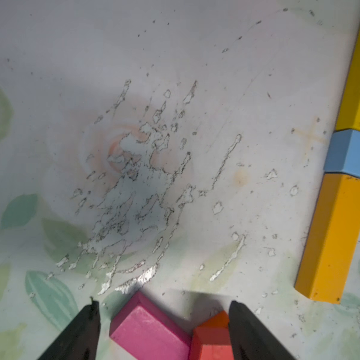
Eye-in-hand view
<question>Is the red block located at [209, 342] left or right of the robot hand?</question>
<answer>right</answer>
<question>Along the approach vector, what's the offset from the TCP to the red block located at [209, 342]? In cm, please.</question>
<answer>1.2 cm</answer>
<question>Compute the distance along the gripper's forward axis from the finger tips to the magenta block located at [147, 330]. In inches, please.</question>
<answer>0.7 in</answer>
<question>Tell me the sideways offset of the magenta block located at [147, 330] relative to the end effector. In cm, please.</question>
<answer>1.2 cm left</answer>
